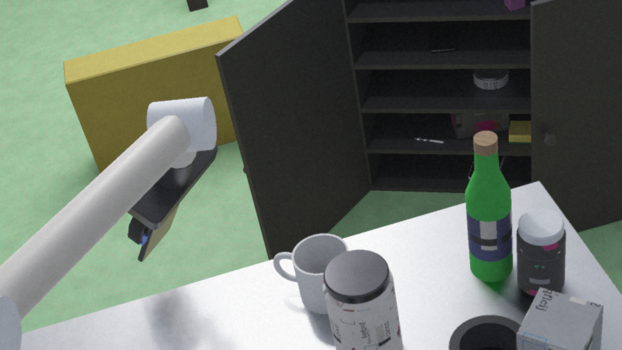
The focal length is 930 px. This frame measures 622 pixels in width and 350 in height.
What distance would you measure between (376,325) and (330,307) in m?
0.060

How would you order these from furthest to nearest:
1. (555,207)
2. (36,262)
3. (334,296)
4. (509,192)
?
(555,207) → (509,192) → (334,296) → (36,262)

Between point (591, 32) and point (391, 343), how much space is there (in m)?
0.999

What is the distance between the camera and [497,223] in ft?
3.992

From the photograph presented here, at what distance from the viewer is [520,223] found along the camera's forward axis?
1.203m

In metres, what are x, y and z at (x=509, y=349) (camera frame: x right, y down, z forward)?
(0.254, 0.224, 1.189)

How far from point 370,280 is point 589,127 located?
110.4 cm

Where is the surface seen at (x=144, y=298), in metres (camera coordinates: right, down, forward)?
(-0.246, 0.183, 1.368)

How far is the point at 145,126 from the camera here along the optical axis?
103.97 inches

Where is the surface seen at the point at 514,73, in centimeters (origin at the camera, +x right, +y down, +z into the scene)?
(51.1, -25.5, 232.5)

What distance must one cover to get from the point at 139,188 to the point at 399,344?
442 millimetres

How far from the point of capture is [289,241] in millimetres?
2262

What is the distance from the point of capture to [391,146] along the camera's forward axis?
7.841 ft

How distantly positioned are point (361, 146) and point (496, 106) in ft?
1.187

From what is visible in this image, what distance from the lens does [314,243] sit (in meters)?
1.305

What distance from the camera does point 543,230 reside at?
118.8 cm

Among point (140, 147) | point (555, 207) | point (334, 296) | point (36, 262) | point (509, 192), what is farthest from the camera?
point (555, 207)

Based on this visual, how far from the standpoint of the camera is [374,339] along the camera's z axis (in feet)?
3.757

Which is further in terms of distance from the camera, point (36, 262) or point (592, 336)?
point (592, 336)

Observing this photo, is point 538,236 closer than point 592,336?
No

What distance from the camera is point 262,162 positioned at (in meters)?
2.078

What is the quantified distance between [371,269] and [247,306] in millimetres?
266

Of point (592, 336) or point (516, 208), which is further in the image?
point (516, 208)
